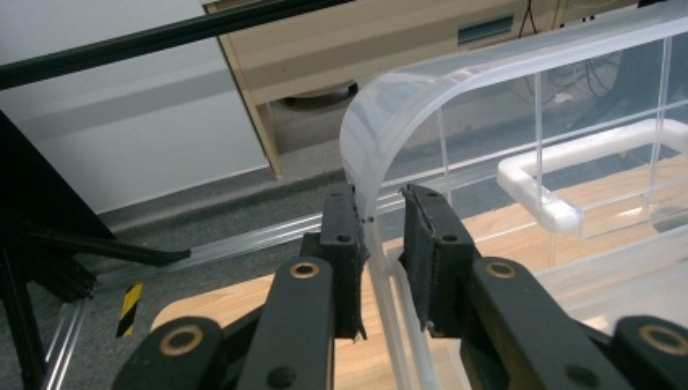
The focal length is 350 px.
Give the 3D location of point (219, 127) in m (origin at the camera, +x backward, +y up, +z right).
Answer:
(-1.254, 0.238, -0.444)

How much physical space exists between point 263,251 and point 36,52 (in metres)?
0.87

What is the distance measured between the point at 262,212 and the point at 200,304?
0.97 metres

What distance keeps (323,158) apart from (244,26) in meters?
0.77

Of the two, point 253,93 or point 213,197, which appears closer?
point 253,93

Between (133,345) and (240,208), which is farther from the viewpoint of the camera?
(240,208)

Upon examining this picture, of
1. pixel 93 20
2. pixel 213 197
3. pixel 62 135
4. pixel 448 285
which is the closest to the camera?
pixel 448 285

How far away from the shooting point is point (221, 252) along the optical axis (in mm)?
1211

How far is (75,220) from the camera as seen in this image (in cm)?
108.6

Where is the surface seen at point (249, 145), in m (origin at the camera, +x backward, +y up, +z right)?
(-1.332, 0.185, -0.361)

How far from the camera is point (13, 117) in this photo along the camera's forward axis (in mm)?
1070

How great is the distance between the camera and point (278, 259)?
46.58 inches

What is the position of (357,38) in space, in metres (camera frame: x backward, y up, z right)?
(-1.192, 0.530, 0.045)

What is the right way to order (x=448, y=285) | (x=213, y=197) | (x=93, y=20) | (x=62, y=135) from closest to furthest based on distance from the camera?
1. (x=448, y=285)
2. (x=93, y=20)
3. (x=62, y=135)
4. (x=213, y=197)

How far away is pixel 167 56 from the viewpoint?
3.494 ft

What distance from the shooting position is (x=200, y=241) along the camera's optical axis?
128.3cm

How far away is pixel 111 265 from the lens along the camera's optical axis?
1.24 meters

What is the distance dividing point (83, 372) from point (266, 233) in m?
0.65

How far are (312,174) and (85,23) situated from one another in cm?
85.2

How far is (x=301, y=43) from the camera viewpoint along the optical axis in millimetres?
1161

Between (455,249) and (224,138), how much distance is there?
131.3cm

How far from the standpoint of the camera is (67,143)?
1.16 metres

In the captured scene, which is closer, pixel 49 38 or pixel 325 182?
pixel 49 38
